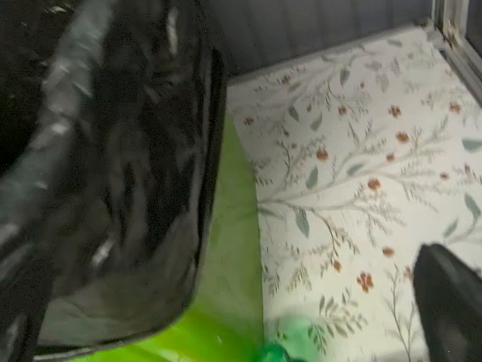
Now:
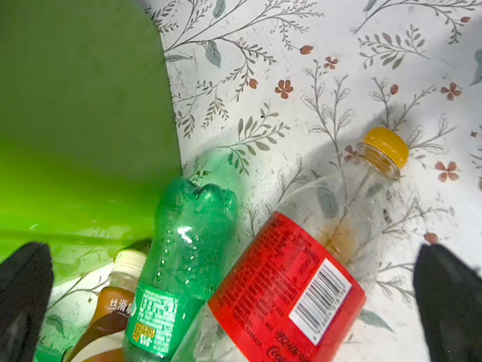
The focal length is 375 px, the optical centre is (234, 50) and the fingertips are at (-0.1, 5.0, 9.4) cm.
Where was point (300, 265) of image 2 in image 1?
out of view
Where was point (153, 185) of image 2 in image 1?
[244, 337]
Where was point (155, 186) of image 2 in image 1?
[245, 339]
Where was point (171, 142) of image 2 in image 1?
[257, 295]
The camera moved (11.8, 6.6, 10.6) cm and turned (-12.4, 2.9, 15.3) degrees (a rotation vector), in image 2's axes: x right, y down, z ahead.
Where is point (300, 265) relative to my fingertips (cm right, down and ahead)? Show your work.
Same point in image 1: out of view, so can't triangulate
Depth by eye ≈ 20.7 cm
Right of the camera ≈ 3.7 cm
Down from the camera ≈ 11.2 cm
From the fingertips = (right, down, depth) - fingertips = (3.7, 11.2, 20.7) - (-0.1, 5.0, 9.4) = (3.8, 6.2, 11.3) cm
Between the fingers? no
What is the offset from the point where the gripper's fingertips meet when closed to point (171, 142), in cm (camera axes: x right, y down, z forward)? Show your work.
Same point in image 1: (257, 295)
Lens distortion: small
With the camera's turn undone = (257, 295) rotated by (12.4, -2.9, -15.3) degrees = (284, 182)
Shift in x = 284 - 171 = 113 px
Pixels from centre = 284 - 234 = 50 px
Depth = (focal length × move right - pixels from centre × move ahead) / shift = (375 × 11.8 - 50 × 10.6) / 113 = (4425 - 530) / 113 = 3895 / 113 = 34.5 cm
Right of the camera ≈ -5.7 cm
Down from the camera ≈ 8.0 cm
From the fingertips = (right, down, depth) - fingertips = (-5.7, 8.0, 34.5) - (-0.1, 5.0, 9.4) = (-5.6, 3.0, 25.1) cm
Between the fingers? no
